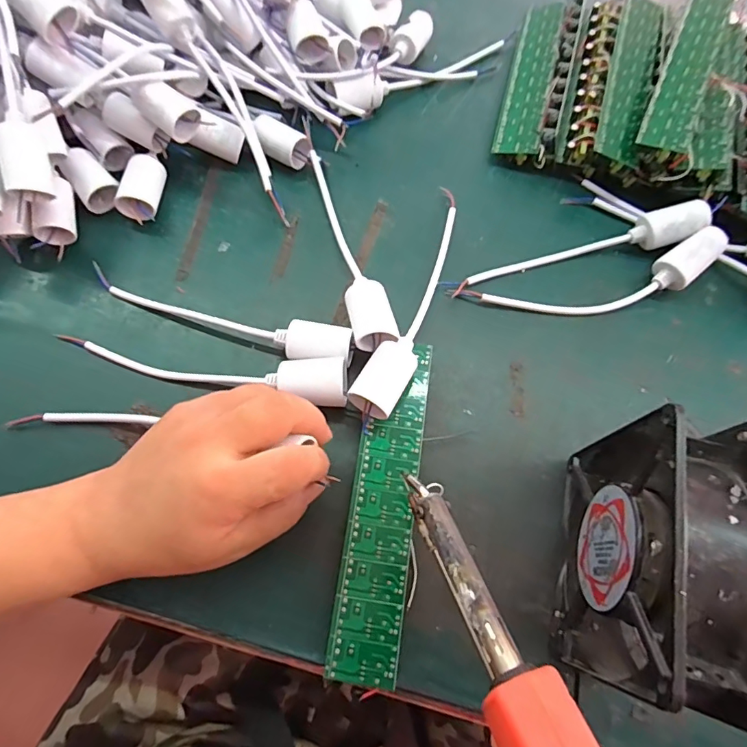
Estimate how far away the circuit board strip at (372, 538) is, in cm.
29.2
